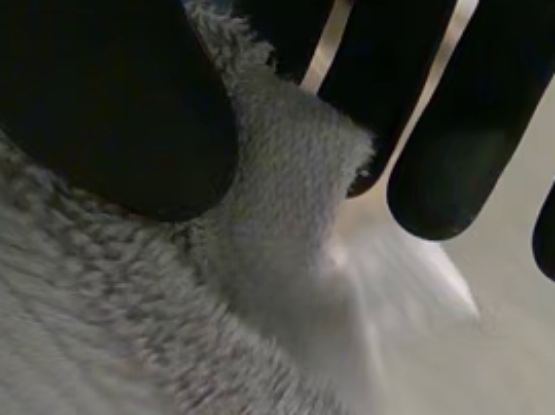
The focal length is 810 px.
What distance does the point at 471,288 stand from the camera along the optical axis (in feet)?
2.360

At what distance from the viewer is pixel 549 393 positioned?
2.079 feet

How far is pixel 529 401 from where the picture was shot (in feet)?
2.090

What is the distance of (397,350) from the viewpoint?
2.360 feet

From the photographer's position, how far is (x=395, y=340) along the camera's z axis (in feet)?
2.381

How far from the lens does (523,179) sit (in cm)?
75.6

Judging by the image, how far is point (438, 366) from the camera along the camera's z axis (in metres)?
0.692
